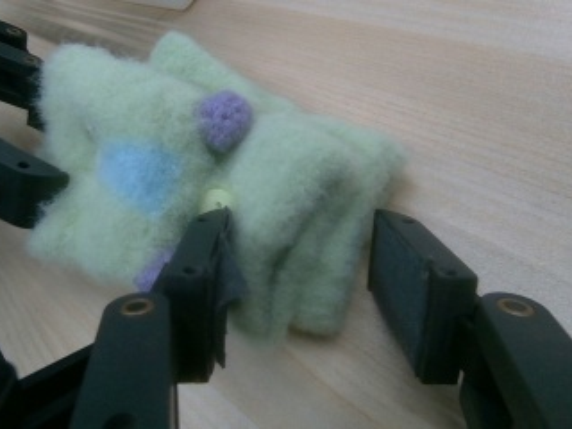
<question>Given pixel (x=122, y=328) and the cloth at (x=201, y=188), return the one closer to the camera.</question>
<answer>pixel (x=122, y=328)</answer>
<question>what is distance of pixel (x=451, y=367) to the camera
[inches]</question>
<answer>2.8</answer>
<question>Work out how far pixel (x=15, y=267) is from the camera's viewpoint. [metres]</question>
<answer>0.168</answer>
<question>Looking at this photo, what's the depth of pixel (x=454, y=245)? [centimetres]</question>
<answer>10.7</answer>
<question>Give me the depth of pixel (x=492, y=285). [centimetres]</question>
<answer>10.0</answer>
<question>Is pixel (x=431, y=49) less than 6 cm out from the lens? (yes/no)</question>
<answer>No.</answer>
